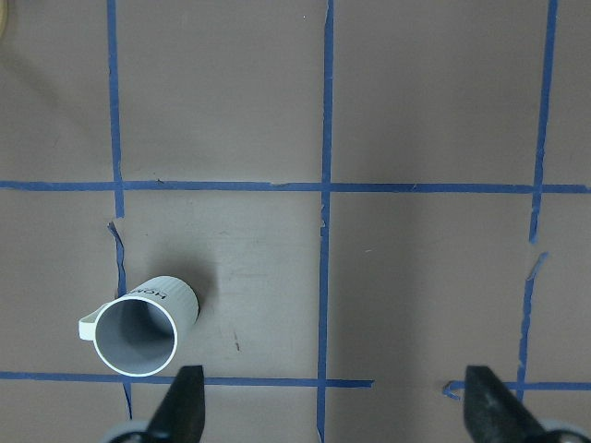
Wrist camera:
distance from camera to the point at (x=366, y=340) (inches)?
20.4 inches
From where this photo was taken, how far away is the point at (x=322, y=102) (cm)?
48.4 centimeters
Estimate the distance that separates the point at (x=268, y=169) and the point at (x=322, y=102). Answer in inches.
3.8 inches
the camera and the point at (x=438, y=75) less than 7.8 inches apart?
No
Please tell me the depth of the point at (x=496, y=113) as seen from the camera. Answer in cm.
48.1 centimeters
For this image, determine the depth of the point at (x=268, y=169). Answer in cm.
49.5 centimeters
